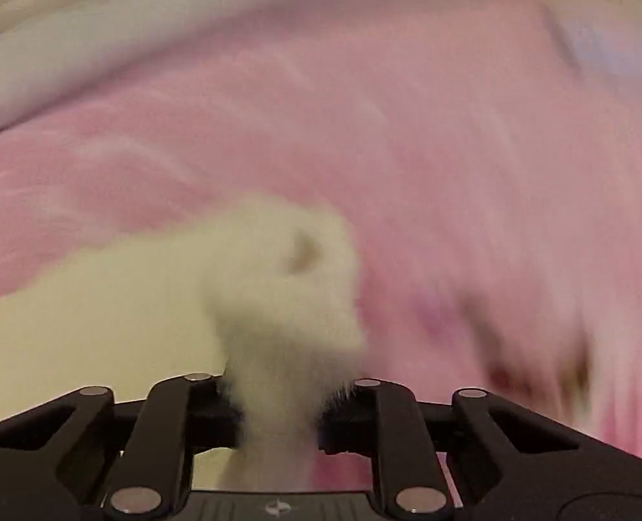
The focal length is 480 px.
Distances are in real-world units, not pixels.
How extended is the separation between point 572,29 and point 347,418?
2.042 feet

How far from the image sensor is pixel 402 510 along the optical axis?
57 millimetres

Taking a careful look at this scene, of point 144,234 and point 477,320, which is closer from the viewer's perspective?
point 477,320

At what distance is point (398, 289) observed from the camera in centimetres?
27.0

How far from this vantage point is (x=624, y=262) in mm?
245

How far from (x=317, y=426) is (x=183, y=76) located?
67.3 cm

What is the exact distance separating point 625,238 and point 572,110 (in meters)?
0.20

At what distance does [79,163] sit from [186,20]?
0.40 meters

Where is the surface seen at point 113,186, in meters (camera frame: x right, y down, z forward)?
(-0.209, -0.075, 0.451)

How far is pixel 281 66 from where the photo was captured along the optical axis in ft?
2.03

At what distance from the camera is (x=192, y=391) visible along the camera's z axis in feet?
0.31

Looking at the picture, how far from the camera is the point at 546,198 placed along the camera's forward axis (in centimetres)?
30.8

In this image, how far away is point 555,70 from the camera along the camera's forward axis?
47.6 centimetres

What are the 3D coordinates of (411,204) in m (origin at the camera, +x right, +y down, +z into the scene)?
(0.064, -0.039, 0.331)

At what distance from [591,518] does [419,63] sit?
0.57 meters

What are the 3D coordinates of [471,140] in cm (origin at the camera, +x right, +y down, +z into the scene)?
(12.9, -10.1, 38.7)

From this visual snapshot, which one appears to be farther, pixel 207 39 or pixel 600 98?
pixel 207 39

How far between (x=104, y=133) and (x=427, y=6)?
1.902 feet

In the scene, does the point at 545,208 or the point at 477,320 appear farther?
the point at 545,208

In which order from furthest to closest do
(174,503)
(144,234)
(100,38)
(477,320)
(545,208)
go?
1. (100,38)
2. (144,234)
3. (545,208)
4. (477,320)
5. (174,503)

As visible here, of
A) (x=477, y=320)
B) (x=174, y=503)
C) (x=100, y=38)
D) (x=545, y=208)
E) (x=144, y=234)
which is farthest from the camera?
(x=100, y=38)

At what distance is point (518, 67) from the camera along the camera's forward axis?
49.5 cm

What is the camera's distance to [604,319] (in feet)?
0.72
